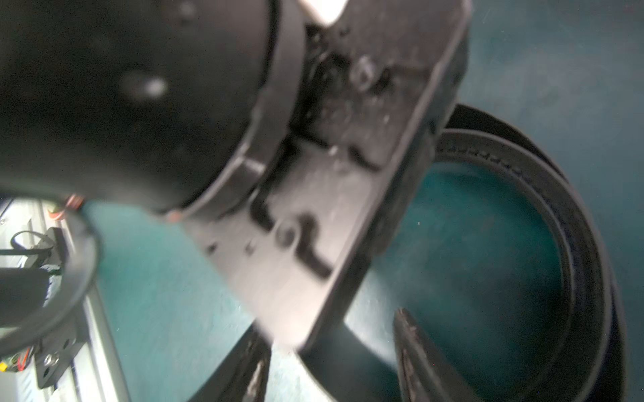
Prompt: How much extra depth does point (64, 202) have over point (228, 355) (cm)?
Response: 26.2cm

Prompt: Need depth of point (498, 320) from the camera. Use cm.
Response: 12.9cm

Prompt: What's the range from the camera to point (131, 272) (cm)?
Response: 25.7cm

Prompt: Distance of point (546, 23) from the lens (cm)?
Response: 16.7cm

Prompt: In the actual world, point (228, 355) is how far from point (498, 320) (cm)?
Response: 14.4cm

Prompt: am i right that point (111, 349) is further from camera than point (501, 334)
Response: yes

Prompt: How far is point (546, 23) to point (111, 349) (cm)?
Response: 47.7cm

